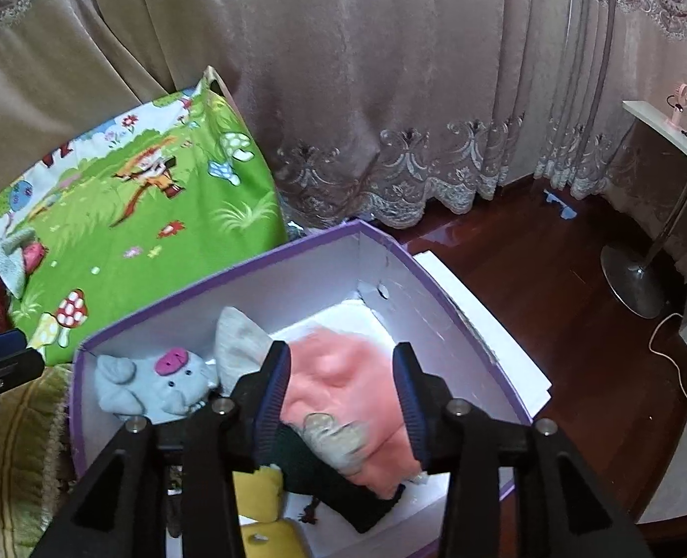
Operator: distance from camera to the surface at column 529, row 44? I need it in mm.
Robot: About 621 millimetres.
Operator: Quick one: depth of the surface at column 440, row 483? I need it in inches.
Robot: Approximately 8.6 inches.
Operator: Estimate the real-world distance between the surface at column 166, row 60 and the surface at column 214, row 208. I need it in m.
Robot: They're about 0.521 metres apart.
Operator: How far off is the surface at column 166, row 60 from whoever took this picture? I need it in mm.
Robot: 468 millimetres.
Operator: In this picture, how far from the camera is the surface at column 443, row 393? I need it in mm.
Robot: 86 millimetres.
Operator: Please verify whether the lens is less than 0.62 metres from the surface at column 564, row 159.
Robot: No.
